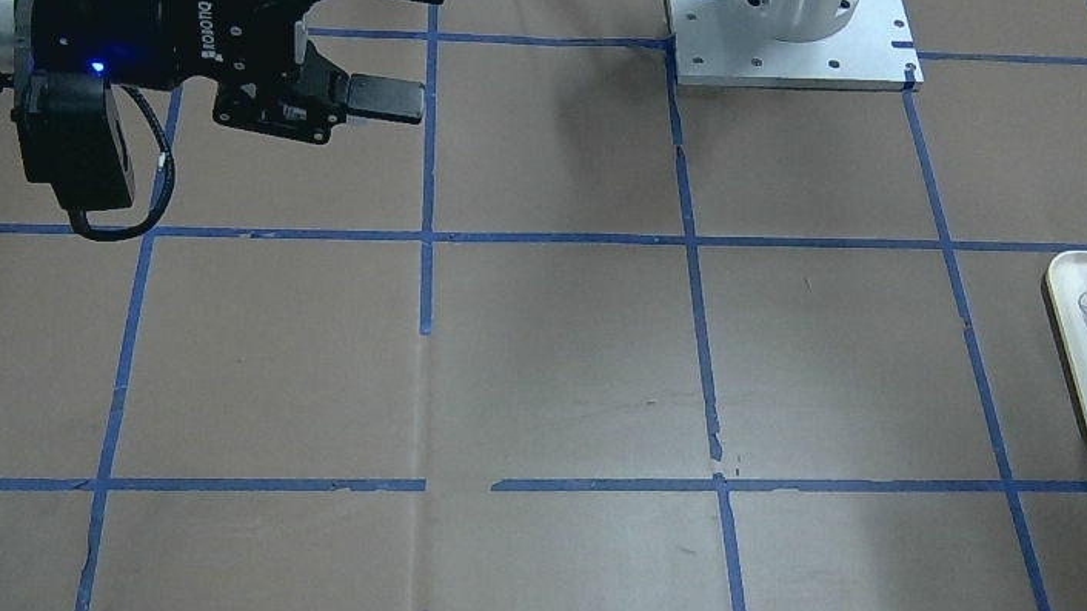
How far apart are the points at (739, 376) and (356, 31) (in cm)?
52.2
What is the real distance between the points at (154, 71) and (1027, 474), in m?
0.742
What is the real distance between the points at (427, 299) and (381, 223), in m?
0.090
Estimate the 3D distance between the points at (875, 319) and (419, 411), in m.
0.411
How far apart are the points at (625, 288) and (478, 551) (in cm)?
27.2
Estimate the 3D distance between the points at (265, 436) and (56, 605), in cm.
19.6
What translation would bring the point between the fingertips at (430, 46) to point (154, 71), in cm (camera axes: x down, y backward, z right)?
1.9, 3.2, -12.0
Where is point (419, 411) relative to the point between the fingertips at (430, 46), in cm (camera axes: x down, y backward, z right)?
20.3, -37.4, -3.6
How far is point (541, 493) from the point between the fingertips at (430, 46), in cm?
43.7
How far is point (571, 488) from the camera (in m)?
0.859
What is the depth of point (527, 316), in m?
0.937
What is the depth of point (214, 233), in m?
0.961
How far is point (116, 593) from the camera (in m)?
0.798
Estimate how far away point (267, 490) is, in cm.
84.1
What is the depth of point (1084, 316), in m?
0.953
